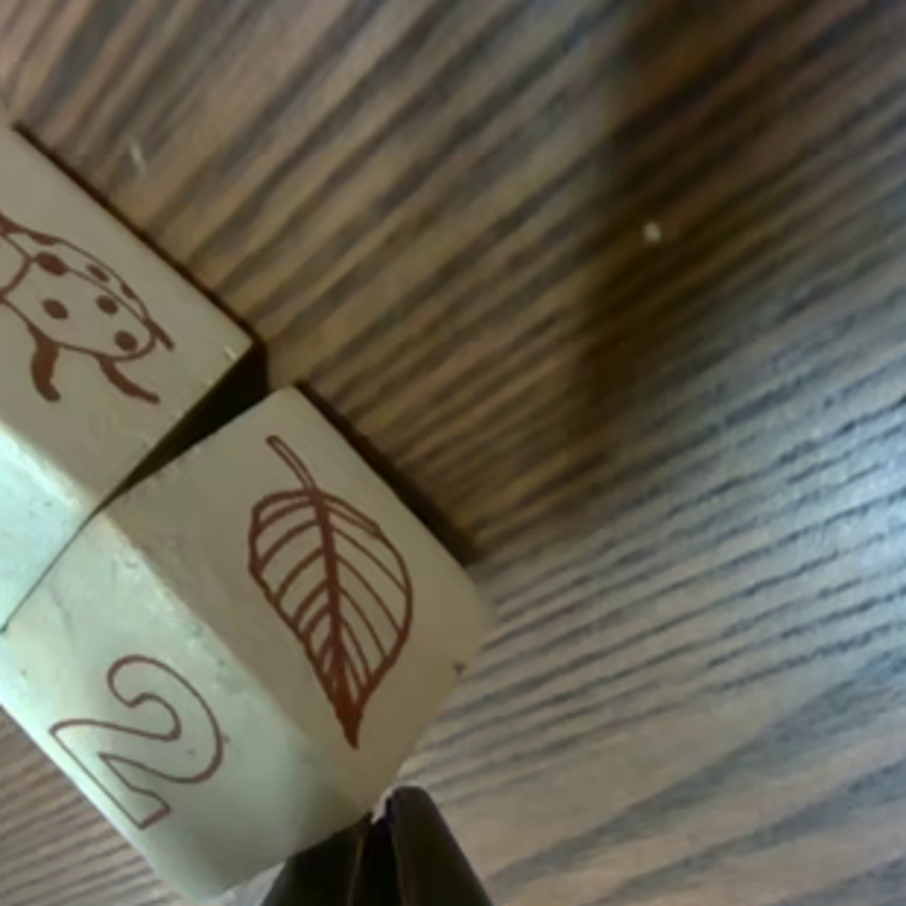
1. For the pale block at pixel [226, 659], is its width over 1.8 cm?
Yes
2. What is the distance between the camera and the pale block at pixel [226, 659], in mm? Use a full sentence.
In camera coordinates, the pale block at pixel [226, 659] has a depth of 74 mm.
